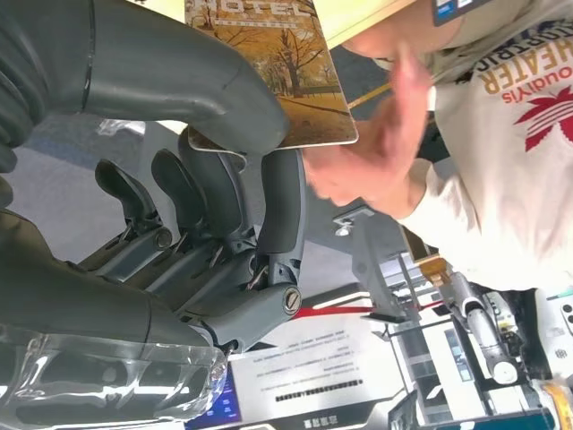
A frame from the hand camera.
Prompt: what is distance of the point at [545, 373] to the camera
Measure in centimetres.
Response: 149.6 centimetres.

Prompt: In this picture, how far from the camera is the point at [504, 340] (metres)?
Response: 1.603 metres, roughly.

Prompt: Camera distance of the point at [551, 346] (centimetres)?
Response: Roughly 149.2 centimetres from the viewpoint.

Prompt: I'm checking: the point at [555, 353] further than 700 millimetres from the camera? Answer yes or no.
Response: Yes.

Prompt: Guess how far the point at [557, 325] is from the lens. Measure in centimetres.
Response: That's 149.8 centimetres.

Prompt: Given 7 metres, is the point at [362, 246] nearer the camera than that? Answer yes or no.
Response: Yes.

